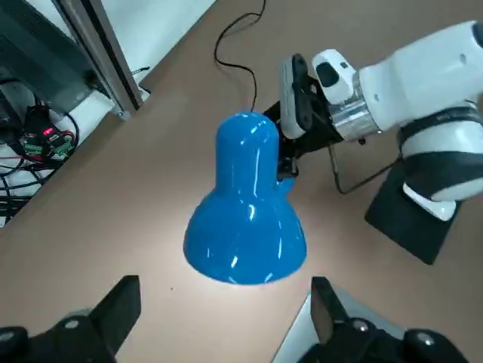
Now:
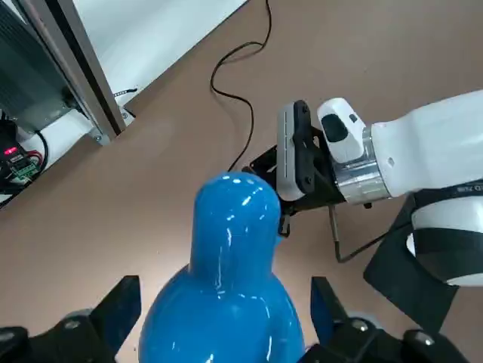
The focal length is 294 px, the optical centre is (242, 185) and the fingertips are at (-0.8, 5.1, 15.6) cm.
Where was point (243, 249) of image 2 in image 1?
[254, 164]
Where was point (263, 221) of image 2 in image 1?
[266, 143]
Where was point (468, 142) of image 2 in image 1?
[440, 72]
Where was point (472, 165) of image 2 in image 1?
[444, 91]
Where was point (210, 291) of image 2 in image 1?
[232, 198]
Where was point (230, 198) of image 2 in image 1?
[241, 128]
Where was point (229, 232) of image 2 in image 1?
[243, 153]
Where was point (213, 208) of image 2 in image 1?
[229, 136]
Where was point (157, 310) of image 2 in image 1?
[194, 222]
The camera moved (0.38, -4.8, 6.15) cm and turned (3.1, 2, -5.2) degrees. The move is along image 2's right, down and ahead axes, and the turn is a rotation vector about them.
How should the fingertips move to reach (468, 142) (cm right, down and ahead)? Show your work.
Same point in image 1: (440, 72)
Lens distortion: small
Without the rotation = (440, 72) rotated by (-3.1, -2, 5.2) degrees = (430, 109)
Shift in x = 430 − 468 = -38 px
Pixels from centre = 430 − 242 = 188 px
Depth = (focal length × move right − pixels from centre × move ahead) / shift = (294 × 0.38 − 188 × 6.15) / (-38) = (111.72 − 1156.2) / (-38) = -1044.48 / (-38) = 27.5 cm
Right of the camera ≈ 21.3 cm
Down from the camera ≈ -4.1 cm
Offset = (right, down, depth) − fingertips = (21.3, -4.1, 27.5) − (-0.8, 5.1, 15.6) = (22.1, -9.2, 11.9) cm
Would closing now pinch that exact spot? no
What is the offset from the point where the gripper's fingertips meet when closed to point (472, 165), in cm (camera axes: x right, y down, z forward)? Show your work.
Same point in image 1: (444, 91)
Lens distortion: small
Without the rotation = (444, 91) rotated by (-3.1, -2, 5.2) degrees = (433, 128)
Shift in x = 433 − 472 = -39 px
Pixels from centre = 433 − 242 = 191 px
Depth = (focal length × move right − pixels from centre × move ahead) / shift = (294 × 0.38 − 191 × 6.15) / (-39) = (111.72 − 1174.65) / (-39) = -1062.93 / (-39) = 27.3 cm
Right of the camera ≈ 21.6 cm
Down from the camera ≈ -1.9 cm
Offset = (right, down, depth) − fingertips = (21.6, -1.9, 27.3) − (-0.8, 5.1, 15.6) = (22.4, -7.0, 11.7) cm
Would closing now pinch that exact spot? no
